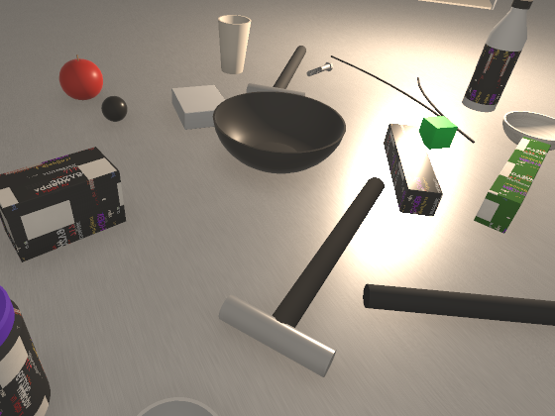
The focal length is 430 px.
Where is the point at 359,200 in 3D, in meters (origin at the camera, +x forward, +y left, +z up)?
(0.571, -0.103, 0.010)

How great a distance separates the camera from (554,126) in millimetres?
811

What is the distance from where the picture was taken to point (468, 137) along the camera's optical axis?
79.4cm

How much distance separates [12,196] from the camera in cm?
42.0

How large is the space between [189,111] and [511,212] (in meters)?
0.485

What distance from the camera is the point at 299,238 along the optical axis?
53.9 centimetres

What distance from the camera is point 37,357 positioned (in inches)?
12.35

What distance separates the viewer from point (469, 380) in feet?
1.354

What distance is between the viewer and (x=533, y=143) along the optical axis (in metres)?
0.699

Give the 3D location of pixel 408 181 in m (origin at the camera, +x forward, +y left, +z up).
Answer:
(0.594, -0.171, 0.035)

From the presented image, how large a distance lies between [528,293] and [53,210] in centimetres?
52.8

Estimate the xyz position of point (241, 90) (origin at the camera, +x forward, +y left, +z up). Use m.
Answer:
(0.871, 0.075, 0.236)

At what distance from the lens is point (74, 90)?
73.1 centimetres

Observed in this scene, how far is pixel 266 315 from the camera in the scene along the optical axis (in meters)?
0.408
